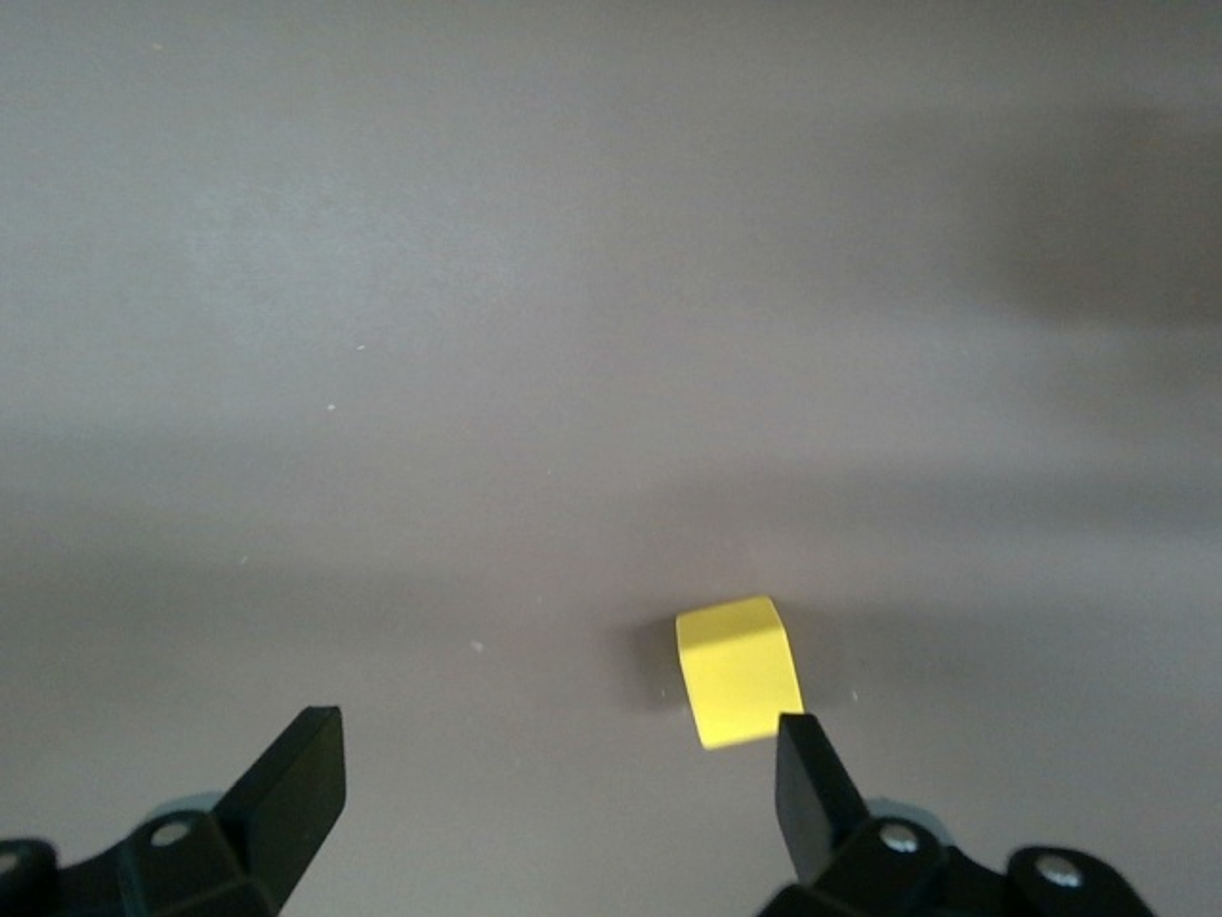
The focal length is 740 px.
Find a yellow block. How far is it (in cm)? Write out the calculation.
Pixel: (736, 658)
Endpoints: (722, 603), (754, 737)
Size in pixels = √((754 - 722)² + (737 - 603)²) = 138 px
Physical size ≈ 6.6 cm
Distance from the camera = focal length × physical size / size in pixels = 740 × 6.6 / 138 = 35.4 cm
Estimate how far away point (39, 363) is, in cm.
37.8
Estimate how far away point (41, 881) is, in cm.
9.9
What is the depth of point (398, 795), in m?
0.41
